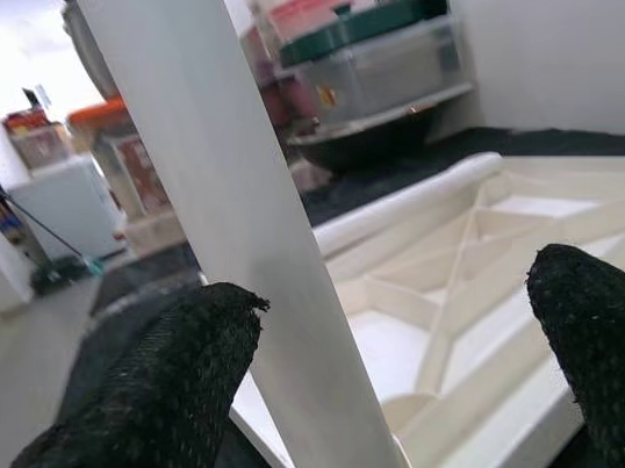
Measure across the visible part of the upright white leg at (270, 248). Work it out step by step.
Actual size ~ 3.0 cm
Edges: (212, 276), (311, 230)
Apparent size = sqrt((311 - 212)**2 + (276 - 230)**2) = 109 px
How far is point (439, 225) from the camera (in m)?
0.517
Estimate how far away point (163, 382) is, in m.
0.066
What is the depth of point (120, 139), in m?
1.005
